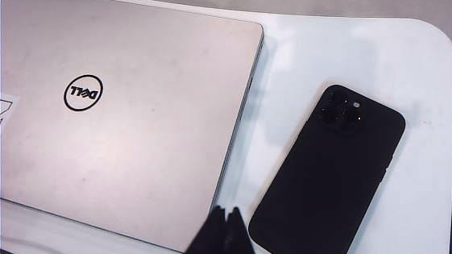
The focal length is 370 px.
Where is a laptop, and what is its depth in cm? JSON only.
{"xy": [122, 106], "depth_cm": 36.2}
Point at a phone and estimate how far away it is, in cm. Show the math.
Location: (330, 173)
Edges: (283, 161), (370, 203)
Size in the image = sqrt((370 - 283)^2 + (203 - 161)^2) = 97 px
Actual size ≈ 8.1 cm
Depth = focal length * actual size / size in the image = 370 * 8.1 / 97 = 30.9 cm
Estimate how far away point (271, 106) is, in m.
0.37
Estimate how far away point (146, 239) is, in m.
0.31
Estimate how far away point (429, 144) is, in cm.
33.4
